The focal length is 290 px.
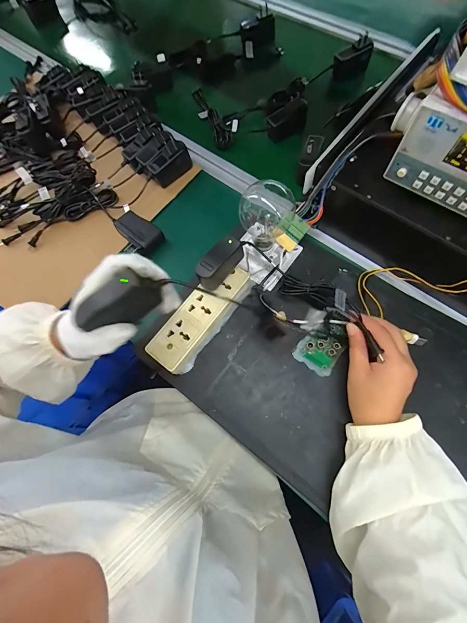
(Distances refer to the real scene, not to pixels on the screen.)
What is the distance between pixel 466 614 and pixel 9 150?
871 mm

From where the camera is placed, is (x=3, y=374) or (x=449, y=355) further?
(x=449, y=355)

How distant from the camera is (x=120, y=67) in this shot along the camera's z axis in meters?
0.912

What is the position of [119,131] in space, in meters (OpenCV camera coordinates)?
(-0.204, -0.324, 0.529)

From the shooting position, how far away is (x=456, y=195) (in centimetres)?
31.3

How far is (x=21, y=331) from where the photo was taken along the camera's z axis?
1.049 ft

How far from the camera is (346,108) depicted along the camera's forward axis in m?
0.523

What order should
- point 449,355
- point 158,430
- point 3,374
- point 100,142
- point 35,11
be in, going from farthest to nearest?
point 35,11, point 100,142, point 158,430, point 449,355, point 3,374

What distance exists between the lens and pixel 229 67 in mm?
644

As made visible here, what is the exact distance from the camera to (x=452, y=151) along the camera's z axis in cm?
28.6

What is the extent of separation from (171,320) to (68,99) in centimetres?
52.1

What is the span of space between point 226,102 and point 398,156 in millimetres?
522

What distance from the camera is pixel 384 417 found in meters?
0.310

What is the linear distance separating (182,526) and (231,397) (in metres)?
0.152

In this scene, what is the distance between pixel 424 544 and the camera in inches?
10.38

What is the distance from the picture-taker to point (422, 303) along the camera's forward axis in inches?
16.03

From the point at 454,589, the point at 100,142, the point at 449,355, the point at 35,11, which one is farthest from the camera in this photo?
the point at 35,11

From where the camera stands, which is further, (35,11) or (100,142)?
(35,11)

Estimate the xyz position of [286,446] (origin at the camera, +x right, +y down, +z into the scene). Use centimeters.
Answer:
(6.6, 16.8, 36.5)

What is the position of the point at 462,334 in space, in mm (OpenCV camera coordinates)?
(301, 30, 387)

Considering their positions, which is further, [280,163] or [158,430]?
[280,163]

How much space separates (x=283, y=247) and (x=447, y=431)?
0.313m

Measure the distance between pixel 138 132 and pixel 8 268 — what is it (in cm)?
44.9
